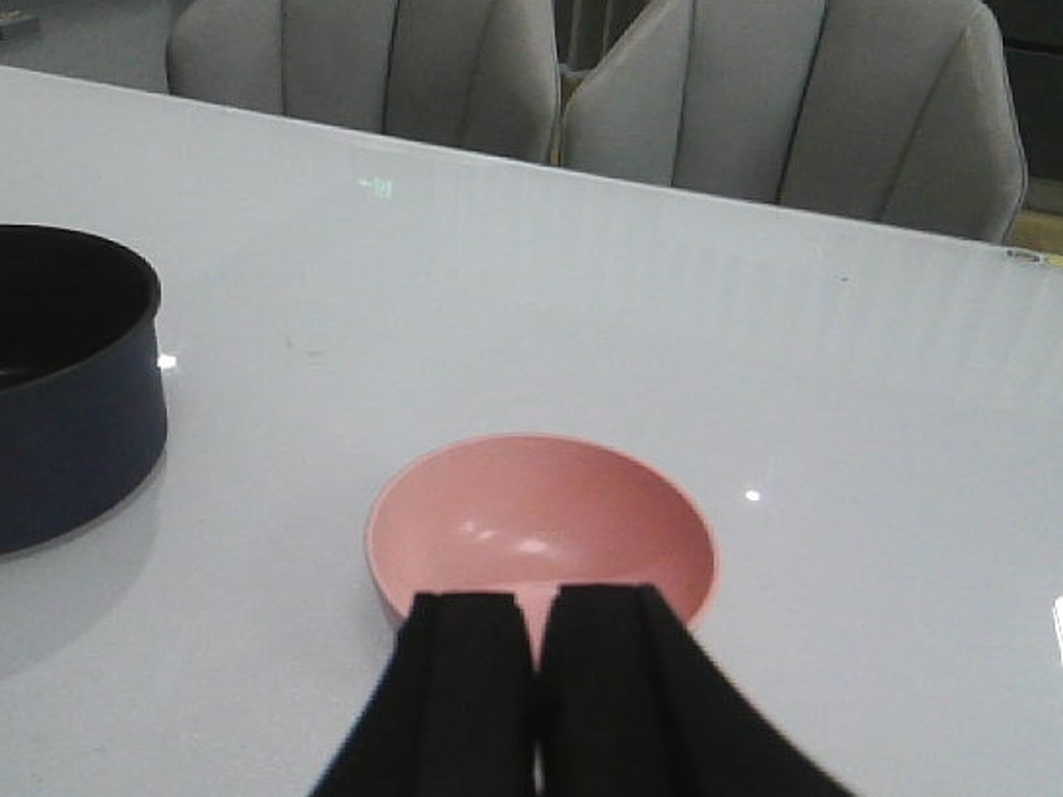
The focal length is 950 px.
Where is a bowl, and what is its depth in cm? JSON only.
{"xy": [526, 514], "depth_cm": 42.5}
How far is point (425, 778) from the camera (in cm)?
8.2
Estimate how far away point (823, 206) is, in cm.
108.5
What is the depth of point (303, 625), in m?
0.40
